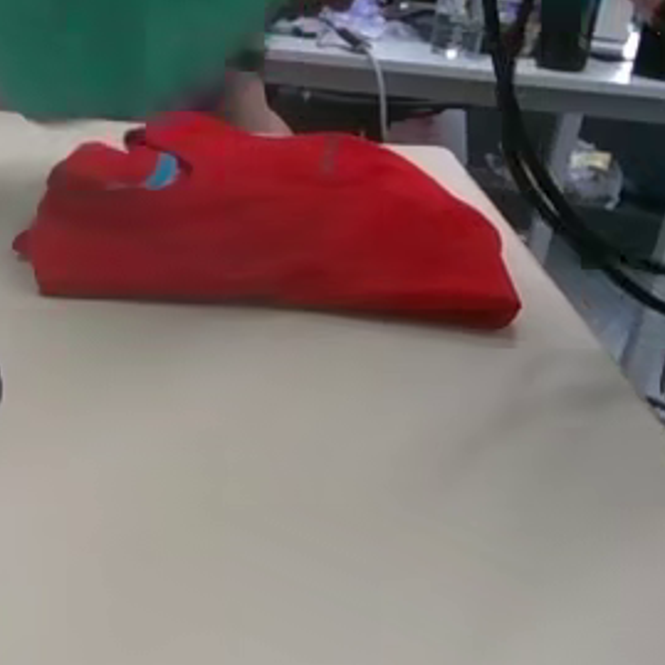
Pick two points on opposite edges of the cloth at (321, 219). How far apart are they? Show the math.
True size: about 21.2 cm
Endpoints: (44, 198), (497, 233)
Size in the image = sqrt((497 - 44)^2 + (233 - 198)^2) = 454 px
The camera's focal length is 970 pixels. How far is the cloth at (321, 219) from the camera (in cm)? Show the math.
Depth = focal length * true size / size in the image = 970 * 21.2 / 454 = 45.3 cm
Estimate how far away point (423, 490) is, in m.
0.303
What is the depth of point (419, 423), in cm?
34.5
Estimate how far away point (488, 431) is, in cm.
34.4
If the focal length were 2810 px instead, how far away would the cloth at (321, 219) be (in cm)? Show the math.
Depth = focal length * true size / size in the image = 2810 * 21.2 / 454 = 131.2 cm
